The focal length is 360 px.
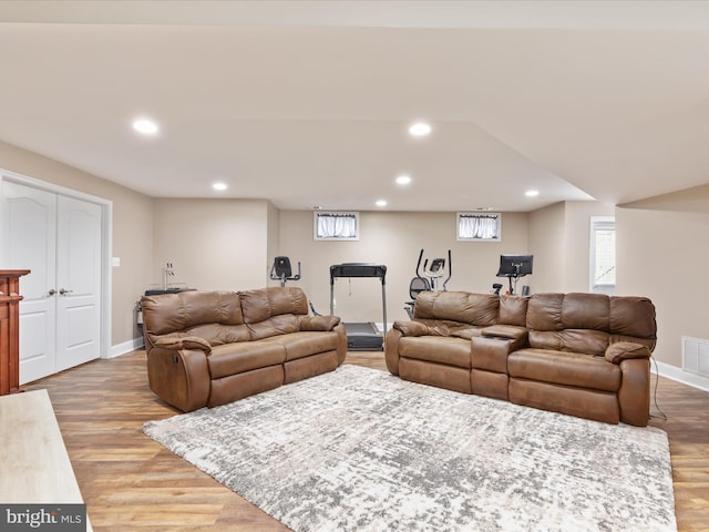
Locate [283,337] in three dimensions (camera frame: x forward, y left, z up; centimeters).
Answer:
(420, 83, -83)

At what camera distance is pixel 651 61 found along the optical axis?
1.83m

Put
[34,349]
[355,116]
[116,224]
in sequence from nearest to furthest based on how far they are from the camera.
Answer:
1. [355,116]
2. [34,349]
3. [116,224]

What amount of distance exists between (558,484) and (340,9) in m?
2.64

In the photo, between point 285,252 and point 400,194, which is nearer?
point 400,194

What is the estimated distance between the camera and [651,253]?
4621 millimetres

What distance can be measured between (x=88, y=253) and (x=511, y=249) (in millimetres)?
7427

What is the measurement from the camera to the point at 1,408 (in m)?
1.50

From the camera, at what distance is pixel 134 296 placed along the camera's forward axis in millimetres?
5777

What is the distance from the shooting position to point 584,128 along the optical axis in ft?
8.80

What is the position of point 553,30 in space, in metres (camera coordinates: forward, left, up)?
(1.64, -0.90, 1.07)

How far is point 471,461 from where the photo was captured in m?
2.30

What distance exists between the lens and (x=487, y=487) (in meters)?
2.03

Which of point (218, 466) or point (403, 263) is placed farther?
point (403, 263)

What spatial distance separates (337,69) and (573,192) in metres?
5.02

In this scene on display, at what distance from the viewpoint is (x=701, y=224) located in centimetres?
403

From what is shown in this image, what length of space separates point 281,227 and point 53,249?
13.0 feet

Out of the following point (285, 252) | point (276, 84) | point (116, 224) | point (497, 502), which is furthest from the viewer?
point (285, 252)

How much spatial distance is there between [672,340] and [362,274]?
4.04m

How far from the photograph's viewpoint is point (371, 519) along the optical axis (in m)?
1.76

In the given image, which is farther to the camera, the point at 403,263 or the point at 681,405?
the point at 403,263

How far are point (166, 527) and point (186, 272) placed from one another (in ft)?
17.1

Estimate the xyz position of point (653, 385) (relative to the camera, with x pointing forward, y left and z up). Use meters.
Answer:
(4.01, -3.32, -1.32)
